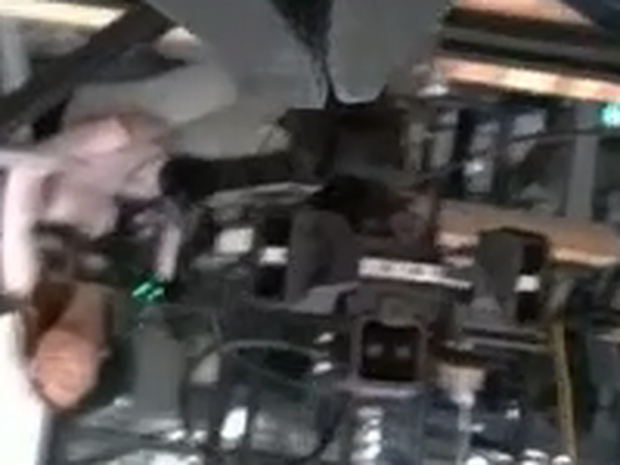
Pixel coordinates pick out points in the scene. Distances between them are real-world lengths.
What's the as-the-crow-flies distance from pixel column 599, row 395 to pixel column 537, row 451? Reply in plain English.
Straight-line distance, pixel column 599, row 395 to pixel column 537, row 451: 0.38 metres.

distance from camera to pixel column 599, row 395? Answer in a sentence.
The picture puts pixel column 599, row 395 at a depth of 4.43 metres.

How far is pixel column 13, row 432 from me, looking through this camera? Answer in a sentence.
Seen from the camera, pixel column 13, row 432 lies at a depth of 4.28 metres.

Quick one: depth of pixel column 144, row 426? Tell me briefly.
The scene depth at pixel column 144, row 426 is 4.51 metres.

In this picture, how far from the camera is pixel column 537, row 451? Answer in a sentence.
The estimated depth of pixel column 537, row 451 from the camera is 4.48 metres.

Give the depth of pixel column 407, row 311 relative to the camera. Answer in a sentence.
The distance between the lens and pixel column 407, row 311 is 0.65 metres.

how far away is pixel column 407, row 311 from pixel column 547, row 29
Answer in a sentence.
The straight-line distance between pixel column 547, row 29 and pixel column 407, row 311 is 0.27 metres.

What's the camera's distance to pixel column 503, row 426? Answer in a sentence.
The distance between the lens and pixel column 503, row 426 is 4.52 metres.

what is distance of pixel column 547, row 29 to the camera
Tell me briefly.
Pixel column 547, row 29 is at a depth of 0.77 metres.

